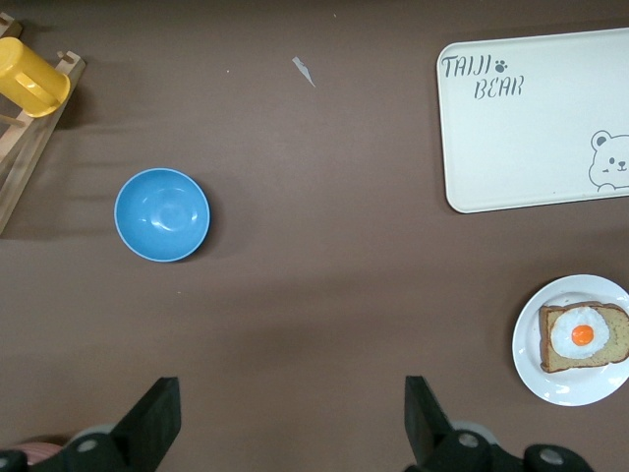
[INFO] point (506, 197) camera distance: 61.5 centimeters
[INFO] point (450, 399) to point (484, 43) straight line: 58.1 centimeters
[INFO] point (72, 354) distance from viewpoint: 60.2 centimeters
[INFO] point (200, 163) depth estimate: 58.7 centimeters
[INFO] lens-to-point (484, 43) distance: 59.1 centimeters
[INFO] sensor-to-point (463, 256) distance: 62.2 centimeters
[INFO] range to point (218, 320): 61.0 centimeters
